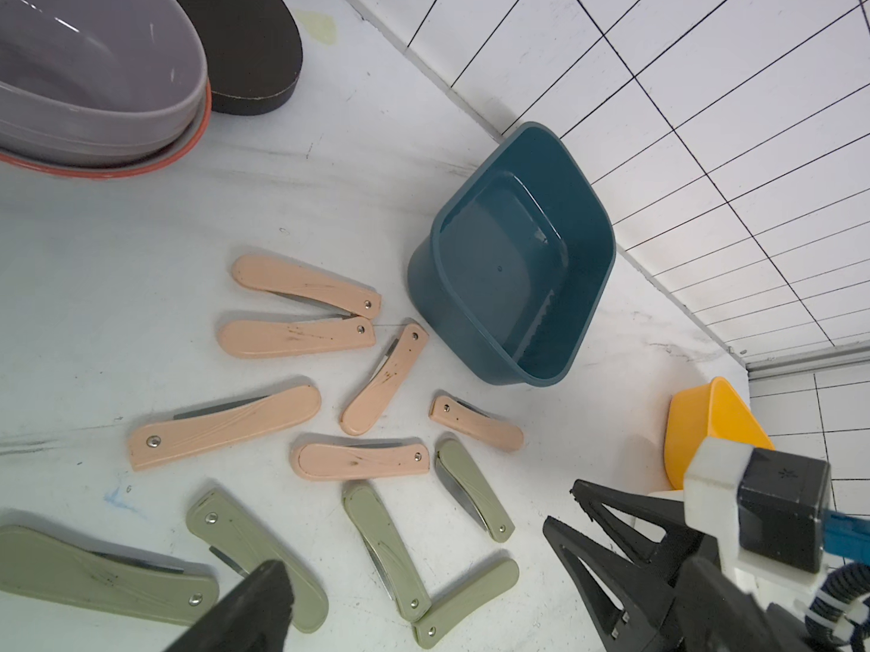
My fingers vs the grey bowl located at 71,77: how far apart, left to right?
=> 20.7 cm left, more or less.
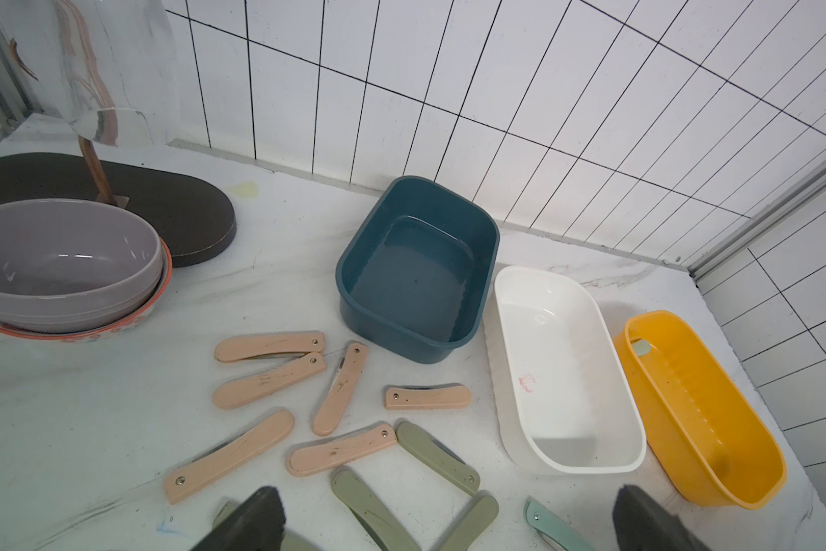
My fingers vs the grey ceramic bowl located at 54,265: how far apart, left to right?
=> 31.8 cm left, more or less.
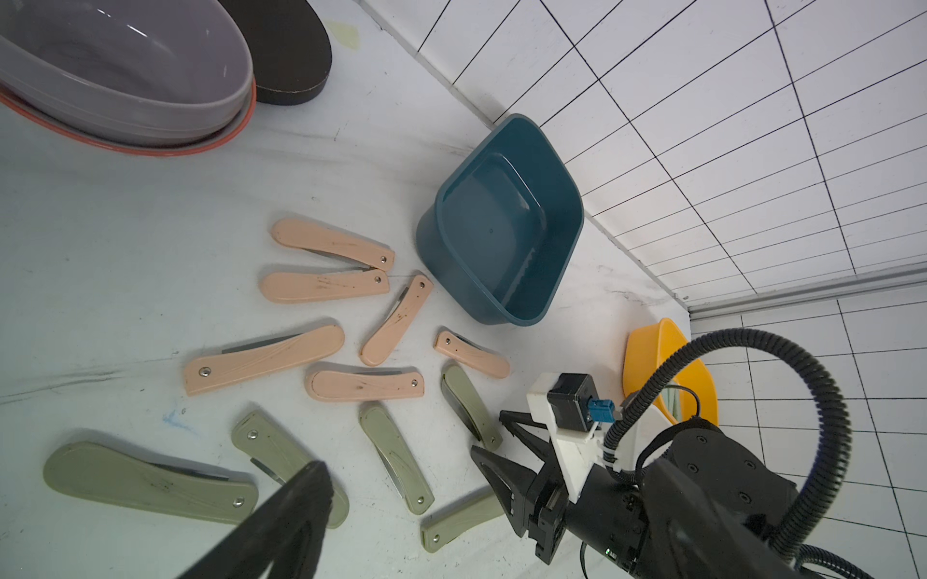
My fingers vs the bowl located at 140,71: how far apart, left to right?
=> 21.2 cm left, more or less.
